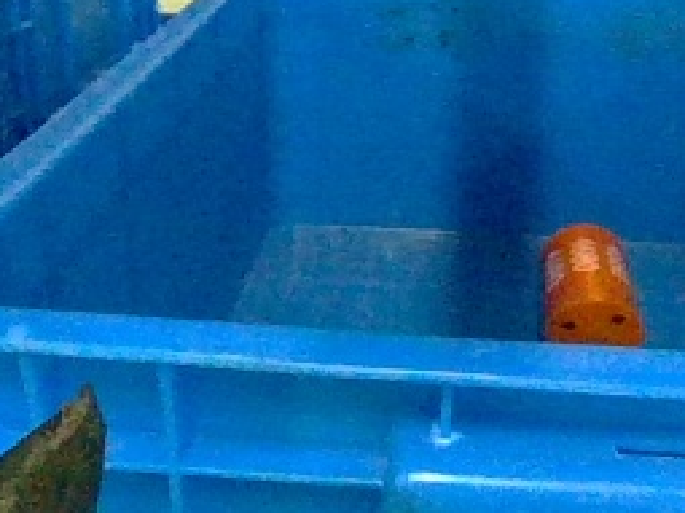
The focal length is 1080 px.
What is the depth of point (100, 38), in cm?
88.8
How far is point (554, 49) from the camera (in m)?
0.592
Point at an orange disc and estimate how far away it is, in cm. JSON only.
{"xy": [586, 288], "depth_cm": 47.3}
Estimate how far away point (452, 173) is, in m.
0.617
